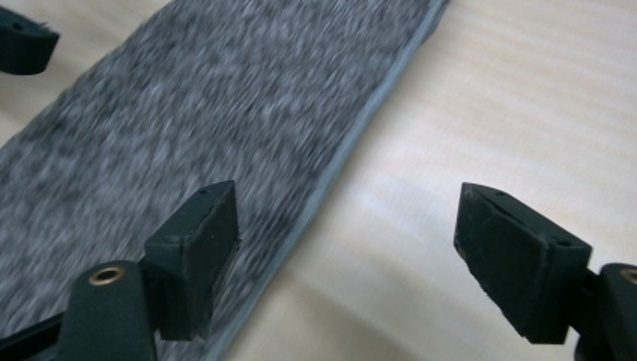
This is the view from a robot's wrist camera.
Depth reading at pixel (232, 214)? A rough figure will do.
4 inches
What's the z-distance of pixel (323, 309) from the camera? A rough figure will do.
5 inches
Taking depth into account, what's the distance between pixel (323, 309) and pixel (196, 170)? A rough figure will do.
3 inches
